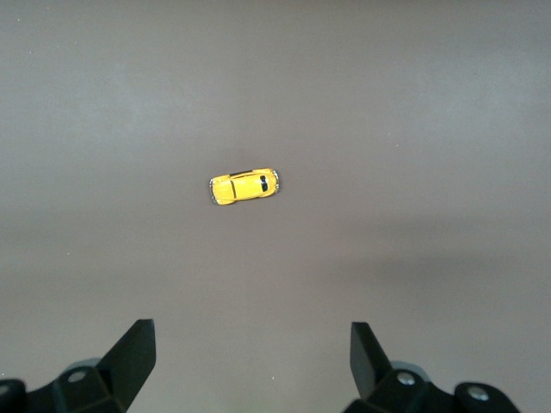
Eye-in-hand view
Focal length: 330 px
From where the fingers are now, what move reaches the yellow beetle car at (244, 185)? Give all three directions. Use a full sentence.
Measured from the fingertips in the gripper frame, the yellow beetle car at (244, 185) lies 3.9 centimeters to the left, 5.2 centimeters up and 37.3 centimeters forward.

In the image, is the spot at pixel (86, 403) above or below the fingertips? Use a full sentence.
In the image, the spot at pixel (86, 403) is below the fingertips.

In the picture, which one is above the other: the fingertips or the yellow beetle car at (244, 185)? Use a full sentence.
In the picture, the yellow beetle car at (244, 185) is above the fingertips.

